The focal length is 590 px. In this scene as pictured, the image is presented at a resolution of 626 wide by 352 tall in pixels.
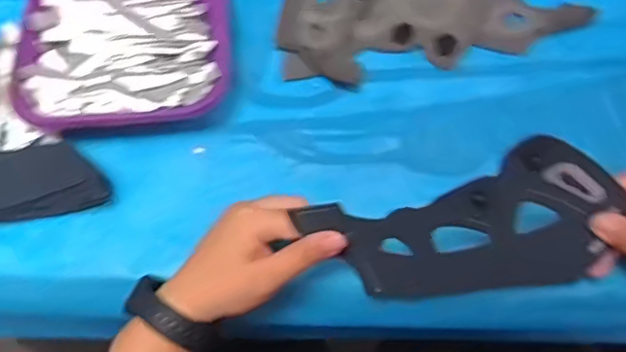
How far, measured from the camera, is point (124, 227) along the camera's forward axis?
445 mm

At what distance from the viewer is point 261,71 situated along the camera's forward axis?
0.547m

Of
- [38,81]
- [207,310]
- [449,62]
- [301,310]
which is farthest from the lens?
[449,62]

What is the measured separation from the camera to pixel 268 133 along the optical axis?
510mm

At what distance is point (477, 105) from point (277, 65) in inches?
7.15

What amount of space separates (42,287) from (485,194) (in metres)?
0.334

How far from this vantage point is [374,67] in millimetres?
557

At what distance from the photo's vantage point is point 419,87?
0.547 metres

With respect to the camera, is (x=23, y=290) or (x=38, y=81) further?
(x=38, y=81)

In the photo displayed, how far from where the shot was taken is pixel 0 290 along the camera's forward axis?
445mm

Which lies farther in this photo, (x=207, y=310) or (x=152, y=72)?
(x=152, y=72)

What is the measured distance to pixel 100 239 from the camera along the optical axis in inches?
17.41

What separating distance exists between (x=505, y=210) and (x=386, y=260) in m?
0.083

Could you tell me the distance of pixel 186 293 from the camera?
0.371 m

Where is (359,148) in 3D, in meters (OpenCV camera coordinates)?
(0.038, -0.023, 0.505)

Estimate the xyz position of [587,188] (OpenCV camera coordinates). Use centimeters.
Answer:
(17.1, 0.8, 39.1)

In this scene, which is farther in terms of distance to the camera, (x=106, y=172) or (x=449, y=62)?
(x=449, y=62)

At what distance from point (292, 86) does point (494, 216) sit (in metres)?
0.225

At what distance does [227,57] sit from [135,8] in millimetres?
111

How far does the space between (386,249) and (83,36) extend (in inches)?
13.41

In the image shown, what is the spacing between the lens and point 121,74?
0.502m

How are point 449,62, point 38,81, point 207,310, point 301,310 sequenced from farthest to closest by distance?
point 449,62, point 38,81, point 301,310, point 207,310

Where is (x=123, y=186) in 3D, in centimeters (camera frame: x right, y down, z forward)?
(-15.3, 0.8, 46.3)
